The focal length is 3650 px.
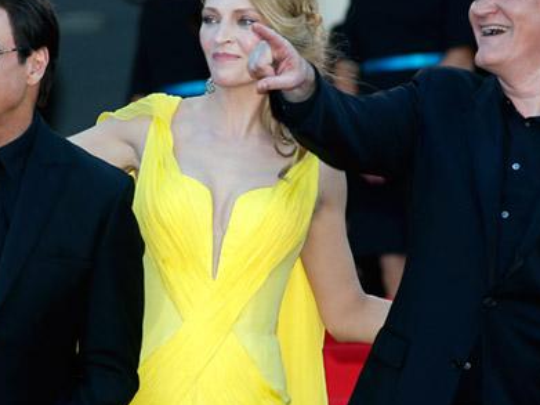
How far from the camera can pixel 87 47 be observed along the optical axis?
2128cm

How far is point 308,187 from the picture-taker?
10.3 metres

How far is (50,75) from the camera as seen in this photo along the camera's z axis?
9234 mm

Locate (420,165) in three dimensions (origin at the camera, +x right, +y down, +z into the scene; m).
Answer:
(0.37, -0.09, 9.03)

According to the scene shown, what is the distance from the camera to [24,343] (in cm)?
856

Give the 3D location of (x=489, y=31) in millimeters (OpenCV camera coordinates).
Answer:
(549, -428, 9140)

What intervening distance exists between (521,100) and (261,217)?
114 centimetres

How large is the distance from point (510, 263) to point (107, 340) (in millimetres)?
990

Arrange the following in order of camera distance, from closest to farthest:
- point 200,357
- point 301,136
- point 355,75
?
point 301,136 → point 200,357 → point 355,75

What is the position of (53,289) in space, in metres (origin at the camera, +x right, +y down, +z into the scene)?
(-0.51, 0.21, 8.64)

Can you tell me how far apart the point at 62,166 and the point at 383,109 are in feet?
2.59

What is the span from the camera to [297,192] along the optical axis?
10212mm

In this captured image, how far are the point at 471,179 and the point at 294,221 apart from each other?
129 centimetres

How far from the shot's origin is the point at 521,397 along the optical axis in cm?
865

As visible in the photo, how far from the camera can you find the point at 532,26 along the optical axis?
914cm

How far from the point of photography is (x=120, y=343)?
349 inches

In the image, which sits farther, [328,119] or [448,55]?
[448,55]

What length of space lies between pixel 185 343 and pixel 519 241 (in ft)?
4.40

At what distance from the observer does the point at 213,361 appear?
9.76 meters

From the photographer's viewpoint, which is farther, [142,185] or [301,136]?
[142,185]

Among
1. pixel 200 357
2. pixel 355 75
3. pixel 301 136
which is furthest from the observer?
pixel 355 75

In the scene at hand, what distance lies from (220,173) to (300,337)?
550 mm

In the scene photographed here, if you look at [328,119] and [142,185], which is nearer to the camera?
[328,119]
